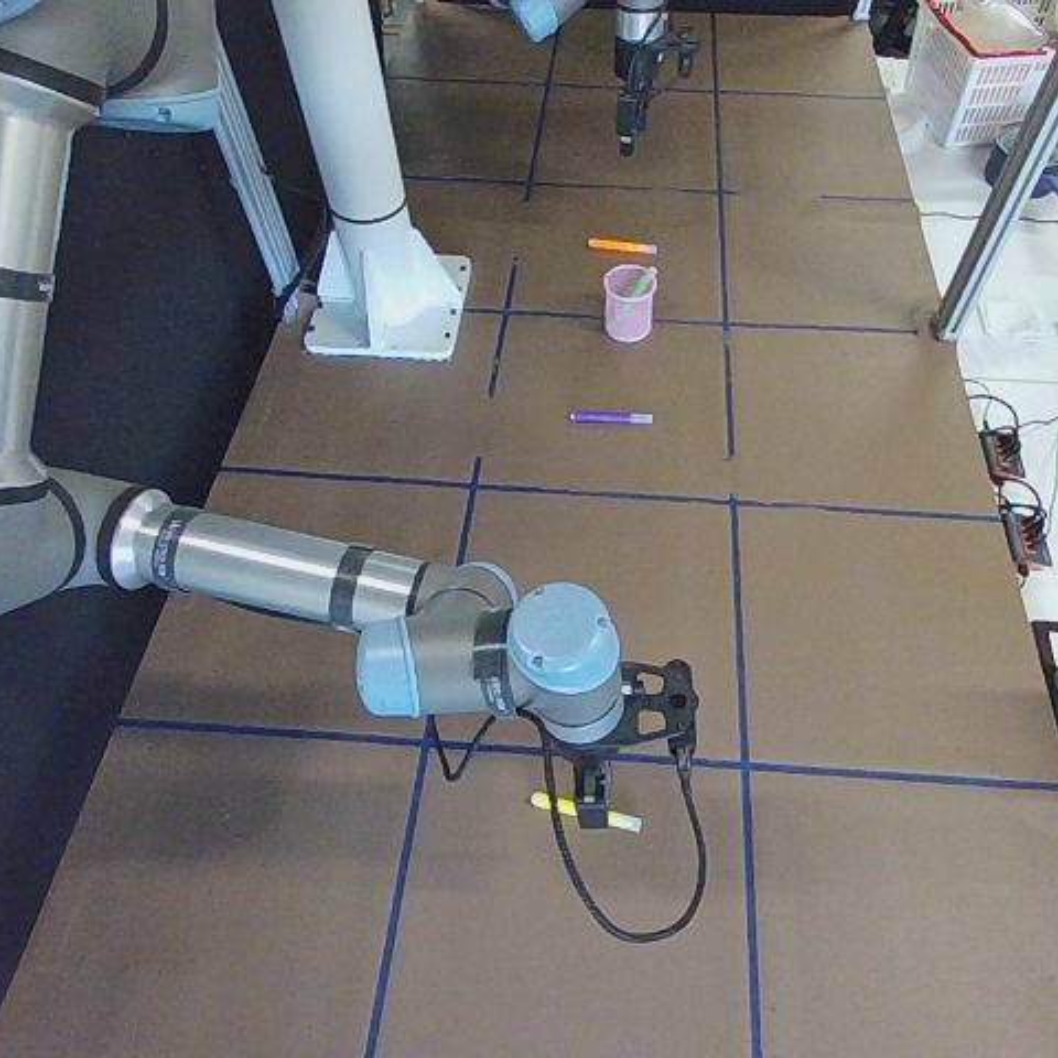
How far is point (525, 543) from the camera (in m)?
1.194
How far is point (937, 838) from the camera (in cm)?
95.8
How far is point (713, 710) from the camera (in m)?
1.048
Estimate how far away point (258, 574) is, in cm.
72.0
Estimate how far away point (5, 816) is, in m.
0.988
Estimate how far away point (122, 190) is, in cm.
108.9
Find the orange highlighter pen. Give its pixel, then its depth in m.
(605, 243), 1.587 m
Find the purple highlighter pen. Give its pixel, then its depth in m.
(618, 417), 1.329 m
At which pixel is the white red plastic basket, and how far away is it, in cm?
(975, 71), 181.3 cm
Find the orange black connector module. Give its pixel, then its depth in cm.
(1001, 448), 138.7 cm
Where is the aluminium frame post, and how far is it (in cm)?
(1017, 197), 120.1 cm
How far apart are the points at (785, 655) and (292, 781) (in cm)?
65.0
